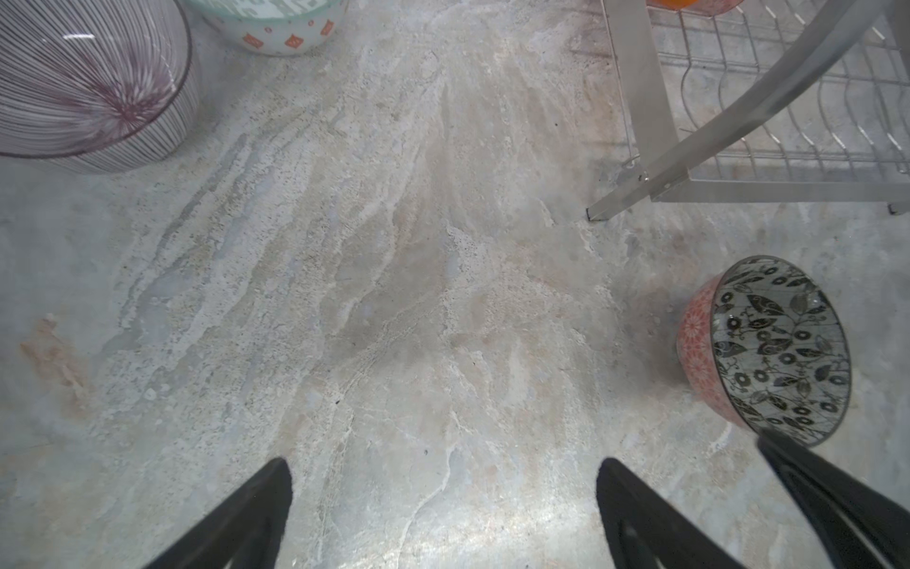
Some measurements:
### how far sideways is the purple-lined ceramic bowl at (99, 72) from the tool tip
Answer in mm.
left: 203 millimeters

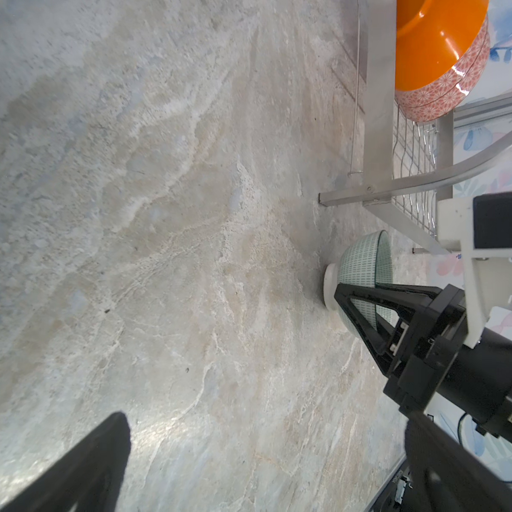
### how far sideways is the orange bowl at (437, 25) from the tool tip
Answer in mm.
right: 171 millimeters

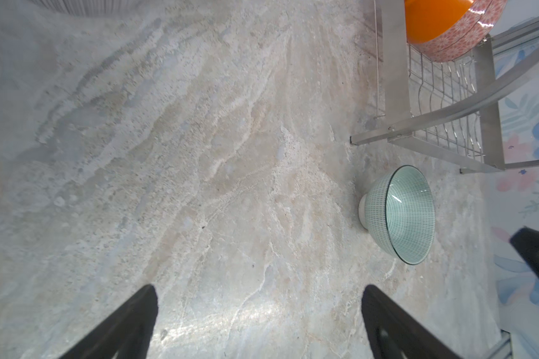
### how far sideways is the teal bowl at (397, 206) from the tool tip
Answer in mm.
right: 200 millimeters

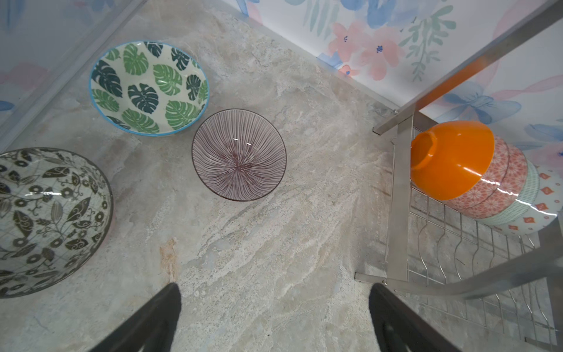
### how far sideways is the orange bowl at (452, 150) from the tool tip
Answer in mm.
right: 239 millimeters

